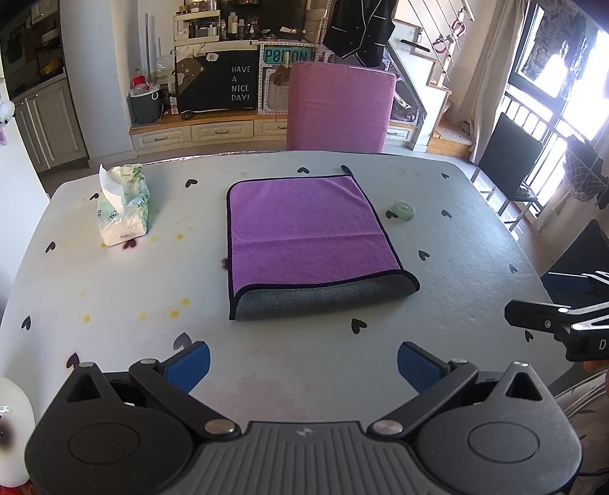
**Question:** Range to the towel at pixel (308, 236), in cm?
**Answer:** Its depth is about 49.9 cm.

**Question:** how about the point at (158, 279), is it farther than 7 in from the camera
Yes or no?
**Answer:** yes

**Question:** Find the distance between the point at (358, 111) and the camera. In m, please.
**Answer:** The depth is 1.728 m.

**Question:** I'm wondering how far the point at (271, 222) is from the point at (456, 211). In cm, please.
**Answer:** Roughly 45.5 cm.

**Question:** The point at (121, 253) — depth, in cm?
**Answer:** I'd estimate 43.8 cm.

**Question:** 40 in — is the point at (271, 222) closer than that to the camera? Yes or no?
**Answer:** yes

